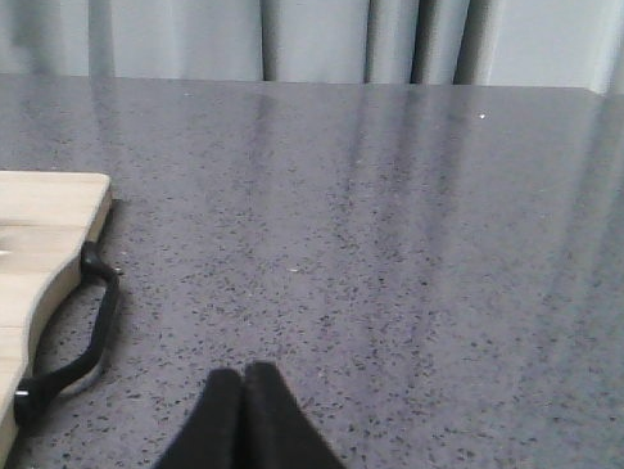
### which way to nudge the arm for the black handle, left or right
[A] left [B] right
A

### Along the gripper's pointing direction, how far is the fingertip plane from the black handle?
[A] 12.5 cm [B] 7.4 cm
B

